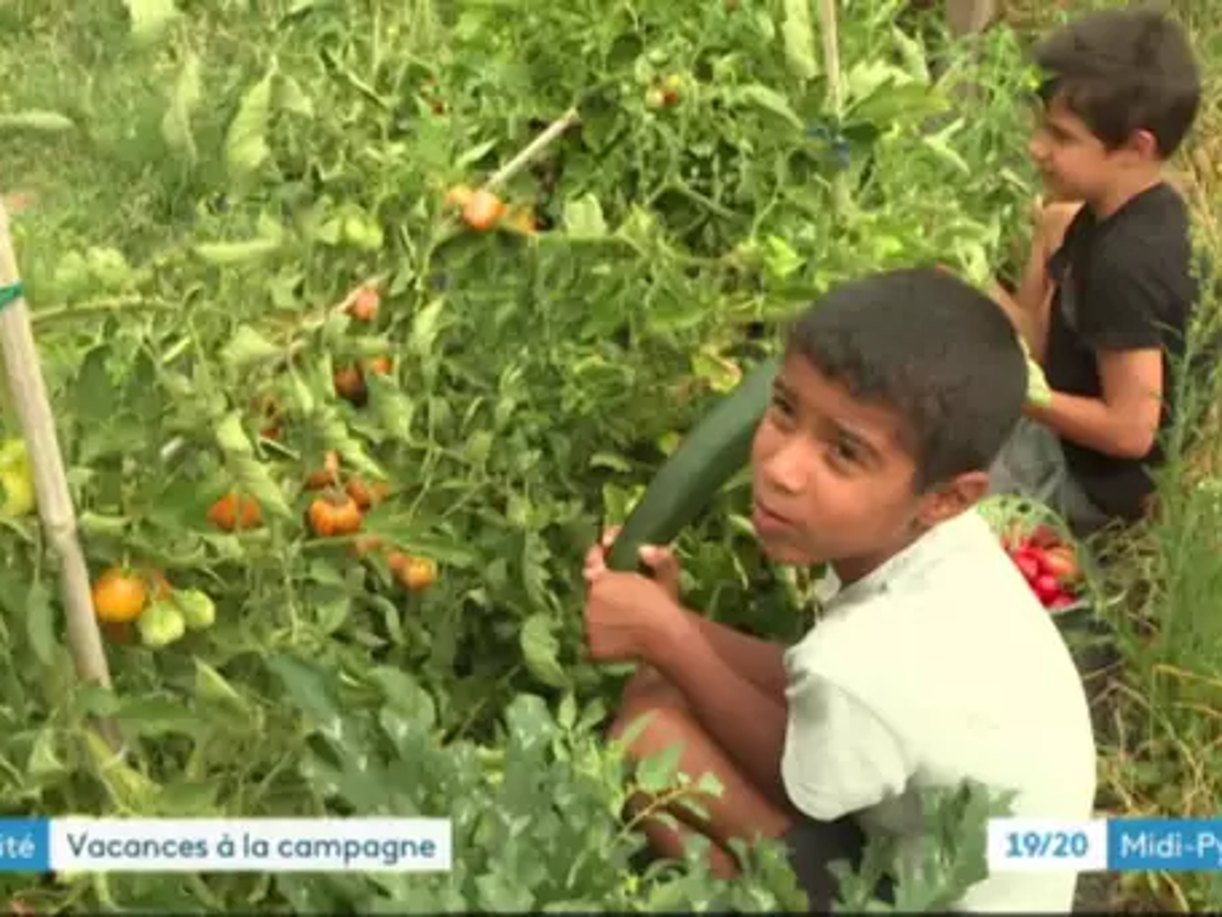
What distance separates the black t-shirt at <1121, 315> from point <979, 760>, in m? 0.92 m.
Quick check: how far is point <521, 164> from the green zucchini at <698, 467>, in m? 0.49 m.
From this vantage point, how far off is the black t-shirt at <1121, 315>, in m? 2.98 m.
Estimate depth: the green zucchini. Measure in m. 2.58 m.
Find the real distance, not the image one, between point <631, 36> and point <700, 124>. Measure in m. 0.14 m.
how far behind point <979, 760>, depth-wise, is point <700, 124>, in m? 0.63 m.
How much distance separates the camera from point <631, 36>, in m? 2.91 m.
